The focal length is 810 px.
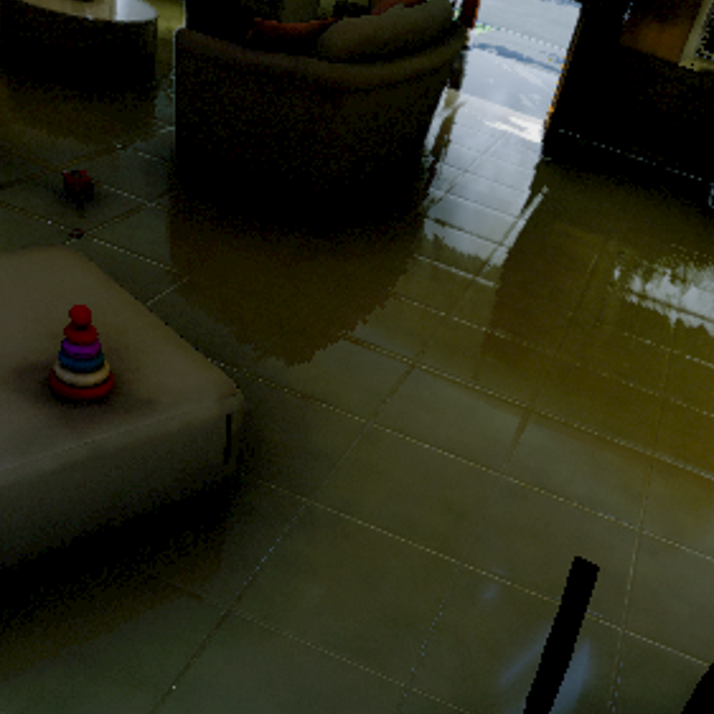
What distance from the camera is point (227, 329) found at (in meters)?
3.22

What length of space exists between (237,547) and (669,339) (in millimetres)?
2636

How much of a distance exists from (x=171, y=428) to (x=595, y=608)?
1.30 m

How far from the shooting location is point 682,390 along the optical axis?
354 centimetres

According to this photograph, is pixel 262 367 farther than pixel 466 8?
No

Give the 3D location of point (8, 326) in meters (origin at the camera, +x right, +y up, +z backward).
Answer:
(-0.90, 0.06, -2.24)

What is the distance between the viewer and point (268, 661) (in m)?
1.90

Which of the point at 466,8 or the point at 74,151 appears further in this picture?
the point at 466,8

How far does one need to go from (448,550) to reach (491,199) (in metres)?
3.21

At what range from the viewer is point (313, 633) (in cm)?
200

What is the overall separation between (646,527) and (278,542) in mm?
1265

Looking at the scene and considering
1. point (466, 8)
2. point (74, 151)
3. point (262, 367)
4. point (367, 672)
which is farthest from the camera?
point (466, 8)

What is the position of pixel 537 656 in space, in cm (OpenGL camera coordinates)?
(49, -81, -206)

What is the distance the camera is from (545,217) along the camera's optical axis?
5090 millimetres

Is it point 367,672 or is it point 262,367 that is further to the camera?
point 262,367

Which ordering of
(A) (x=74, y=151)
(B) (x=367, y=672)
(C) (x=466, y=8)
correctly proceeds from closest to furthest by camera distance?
(B) (x=367, y=672) < (A) (x=74, y=151) < (C) (x=466, y=8)

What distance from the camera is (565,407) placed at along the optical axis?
321cm

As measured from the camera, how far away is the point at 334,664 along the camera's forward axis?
1929 mm

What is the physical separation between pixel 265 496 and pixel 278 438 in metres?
0.30

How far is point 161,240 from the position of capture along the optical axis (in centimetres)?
375

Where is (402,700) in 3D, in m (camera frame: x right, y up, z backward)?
(0.11, -0.84, -1.87)

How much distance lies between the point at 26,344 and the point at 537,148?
495 cm

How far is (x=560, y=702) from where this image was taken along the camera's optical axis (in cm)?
194
